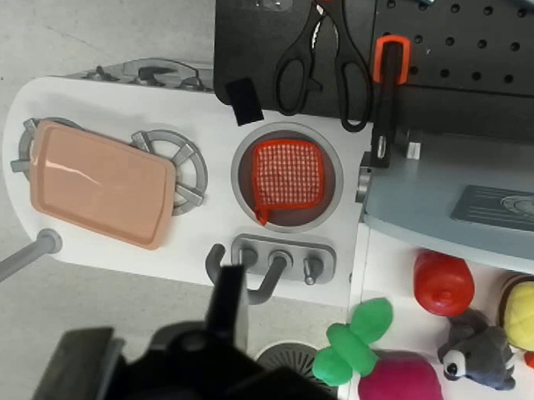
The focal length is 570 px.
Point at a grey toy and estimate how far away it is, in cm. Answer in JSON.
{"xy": [476, 353], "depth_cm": 37.6}
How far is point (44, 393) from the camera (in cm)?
9.8
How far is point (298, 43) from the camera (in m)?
0.49
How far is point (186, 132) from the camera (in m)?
0.82
